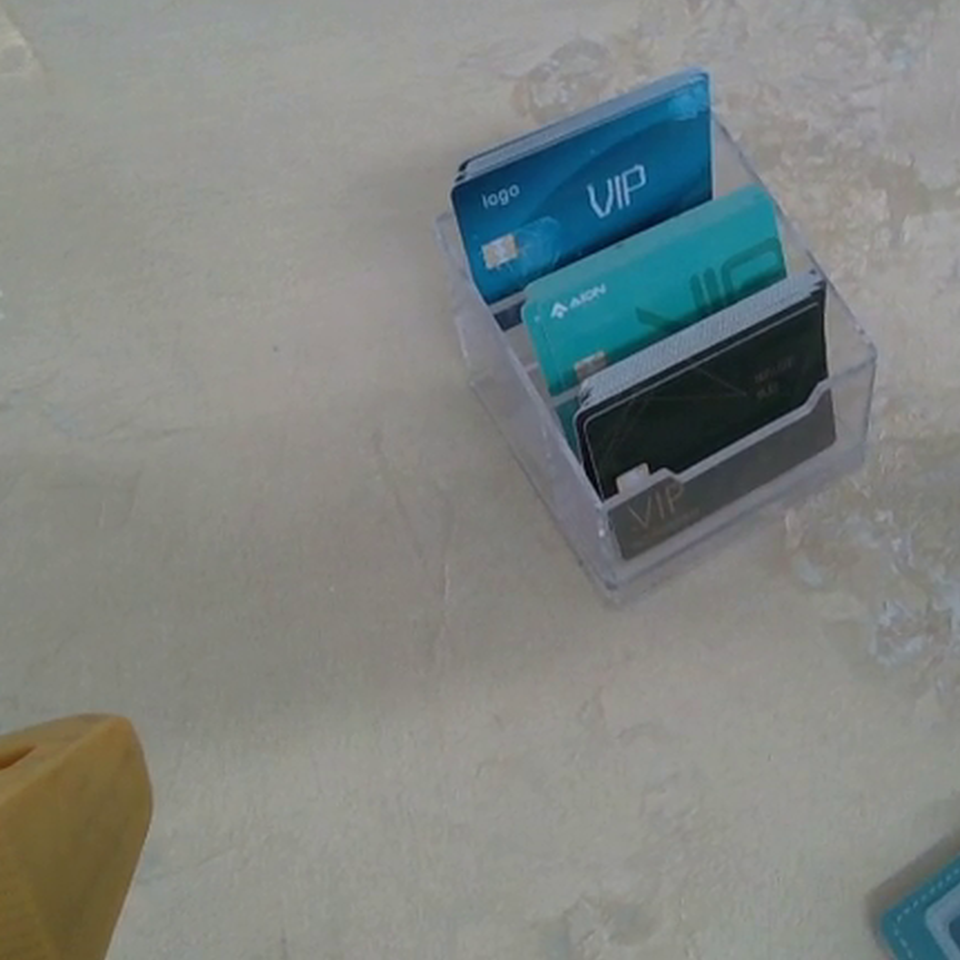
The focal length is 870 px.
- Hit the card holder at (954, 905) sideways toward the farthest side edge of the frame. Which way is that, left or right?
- left
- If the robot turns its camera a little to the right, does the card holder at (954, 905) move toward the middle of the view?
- yes
